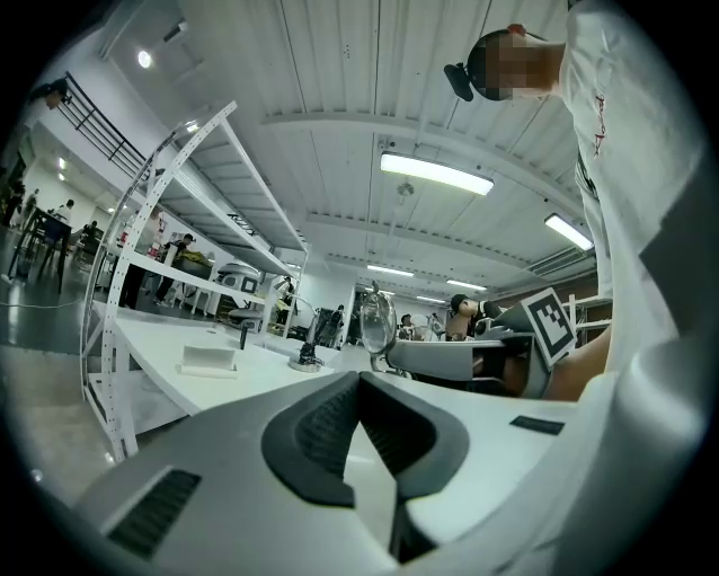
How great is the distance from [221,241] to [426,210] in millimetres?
2646

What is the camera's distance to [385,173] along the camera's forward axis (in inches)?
73.84

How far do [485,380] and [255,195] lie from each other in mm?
1688

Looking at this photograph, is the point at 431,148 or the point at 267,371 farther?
the point at 431,148

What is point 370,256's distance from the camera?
437.7cm

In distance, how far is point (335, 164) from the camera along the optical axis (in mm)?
1869

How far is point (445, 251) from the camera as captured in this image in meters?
3.37

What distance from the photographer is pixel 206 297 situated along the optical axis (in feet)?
9.79

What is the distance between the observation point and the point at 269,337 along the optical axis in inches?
66.41

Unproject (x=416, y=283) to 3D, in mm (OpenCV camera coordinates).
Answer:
(1572, -123, 4560)

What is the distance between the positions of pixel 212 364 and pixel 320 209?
299.1cm

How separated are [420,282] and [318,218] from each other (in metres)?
3.10

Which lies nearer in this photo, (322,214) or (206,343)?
(206,343)

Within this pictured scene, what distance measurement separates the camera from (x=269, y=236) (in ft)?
6.46

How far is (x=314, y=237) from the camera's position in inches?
153.18

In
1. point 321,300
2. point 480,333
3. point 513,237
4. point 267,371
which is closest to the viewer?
point 480,333

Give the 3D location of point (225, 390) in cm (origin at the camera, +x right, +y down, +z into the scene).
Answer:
(-32.4, 25.2, 31.4)

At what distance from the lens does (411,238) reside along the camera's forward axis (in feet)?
9.56

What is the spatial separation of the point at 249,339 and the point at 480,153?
2.75 meters

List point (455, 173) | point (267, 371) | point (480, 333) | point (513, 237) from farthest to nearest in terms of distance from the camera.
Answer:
point (513, 237) > point (455, 173) > point (267, 371) > point (480, 333)

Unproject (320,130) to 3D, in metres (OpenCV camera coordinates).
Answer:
(-0.418, -1.706, 1.410)

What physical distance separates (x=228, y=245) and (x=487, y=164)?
265.8 cm

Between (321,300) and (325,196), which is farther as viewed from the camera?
(321,300)
